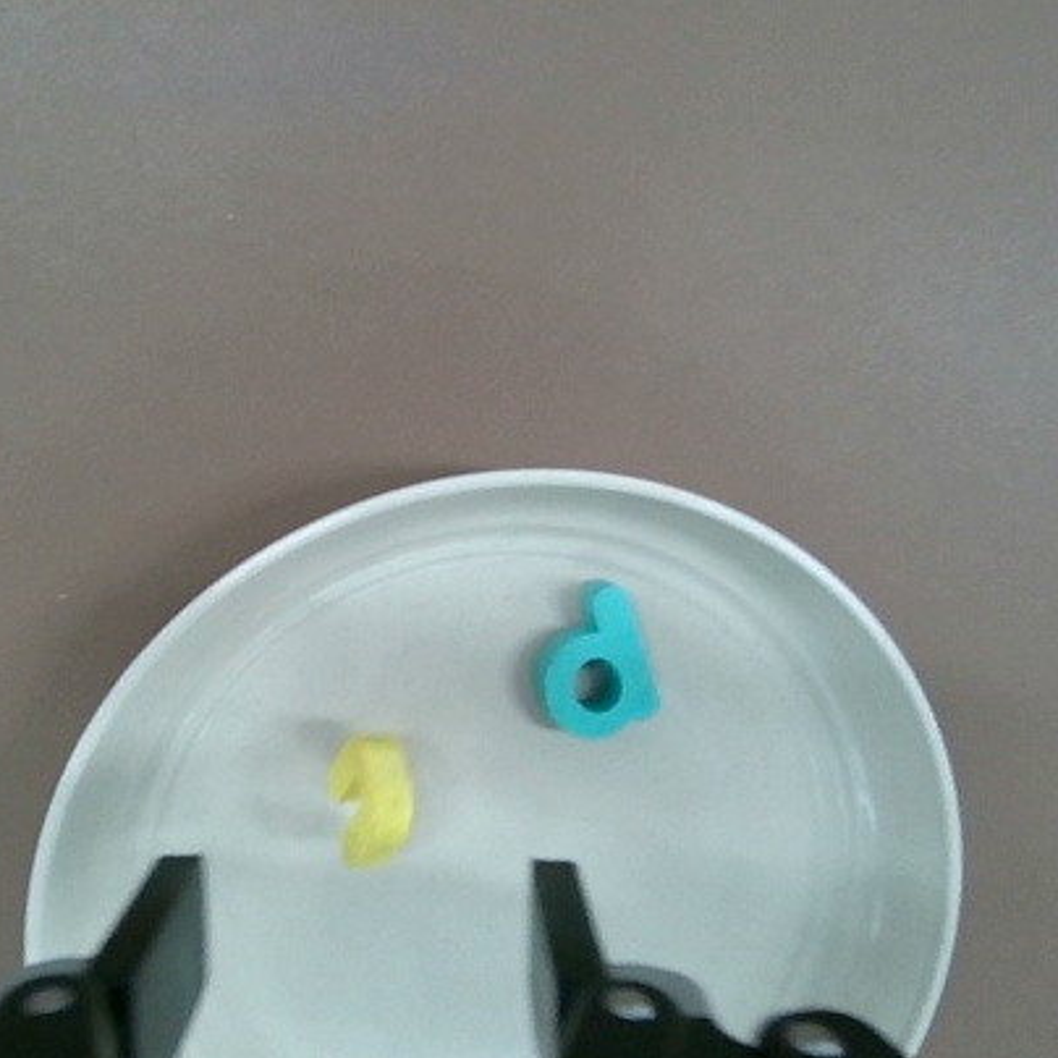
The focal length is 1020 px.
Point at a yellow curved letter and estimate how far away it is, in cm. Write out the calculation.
Pixel: (373, 802)
Edge pixels: (371, 734), (371, 868)
Size in the image = 868 - 734 = 134 px
Actual size ≈ 2.9 cm
Depth = focal length · actual size / size in the image = 1020 · 2.9 / 134 = 22.1 cm
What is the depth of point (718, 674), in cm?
22.3
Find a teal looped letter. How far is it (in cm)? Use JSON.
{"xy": [595, 669], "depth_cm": 22.1}
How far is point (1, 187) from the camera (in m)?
0.195
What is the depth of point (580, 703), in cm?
22.1
